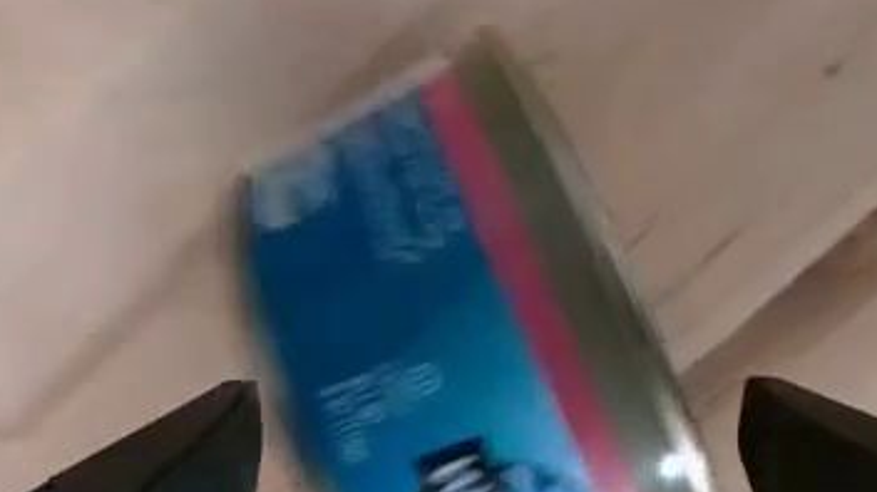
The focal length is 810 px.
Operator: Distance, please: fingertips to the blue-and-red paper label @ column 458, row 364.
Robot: 18 mm
